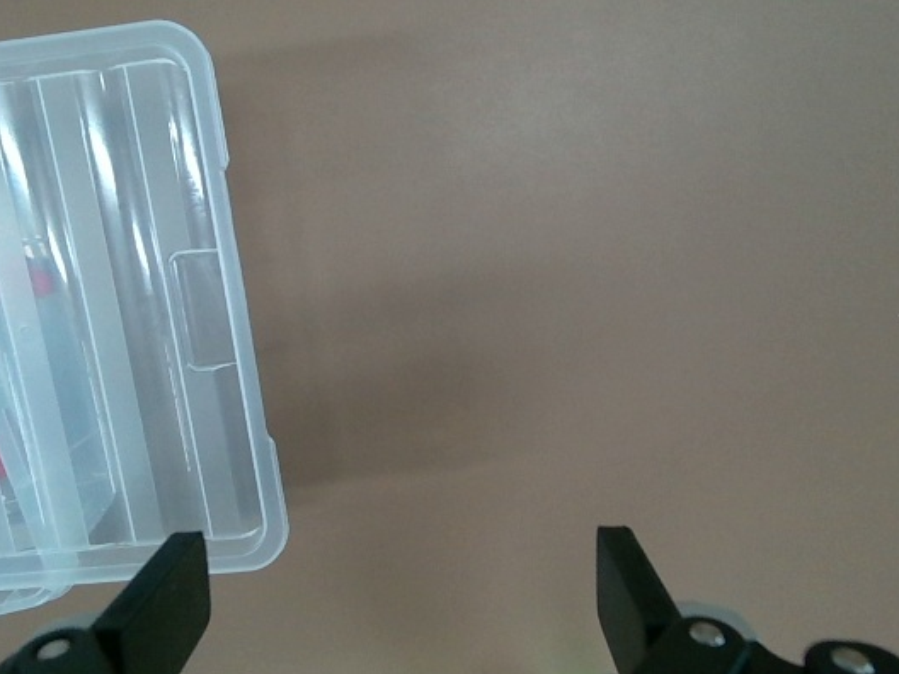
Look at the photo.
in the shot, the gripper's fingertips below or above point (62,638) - above
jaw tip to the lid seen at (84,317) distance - 16 inches
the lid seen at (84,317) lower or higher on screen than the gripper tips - higher
